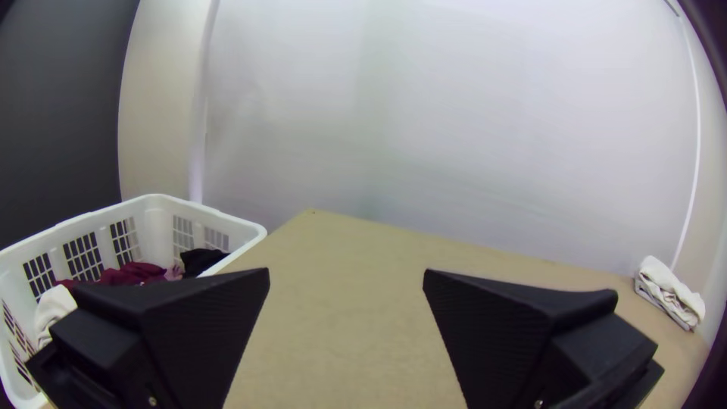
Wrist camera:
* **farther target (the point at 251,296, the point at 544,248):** The point at 544,248
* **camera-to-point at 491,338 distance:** 60 mm
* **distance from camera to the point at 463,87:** 518 mm
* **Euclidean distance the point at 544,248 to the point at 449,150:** 382 mm
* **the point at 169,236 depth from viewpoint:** 574 mm
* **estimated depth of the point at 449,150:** 578 mm
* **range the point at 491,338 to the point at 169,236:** 722 mm
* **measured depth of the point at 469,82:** 510 mm
